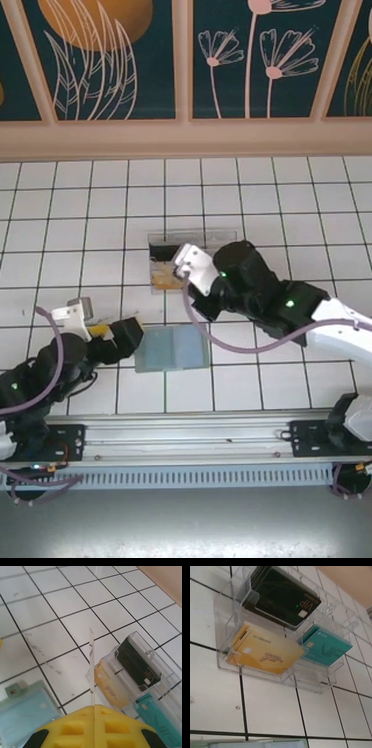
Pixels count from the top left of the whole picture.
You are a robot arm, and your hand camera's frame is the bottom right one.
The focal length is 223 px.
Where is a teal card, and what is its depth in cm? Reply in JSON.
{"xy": [324, 644], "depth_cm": 31.8}
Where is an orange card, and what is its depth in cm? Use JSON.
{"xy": [266, 652], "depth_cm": 26.6}
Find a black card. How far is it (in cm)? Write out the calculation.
Pixel: (278, 591)
Edges: (264, 618), (292, 576)
Size in the image = sqrt((292 - 264)^2 + (618 - 576)^2) = 50 px
True size ≈ 5.4 cm
Depth = focal length * true size / size in the image = 223 * 5.4 / 50 = 24.1 cm
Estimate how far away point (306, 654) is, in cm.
31.9
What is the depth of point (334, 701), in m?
0.40
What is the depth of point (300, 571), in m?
0.55
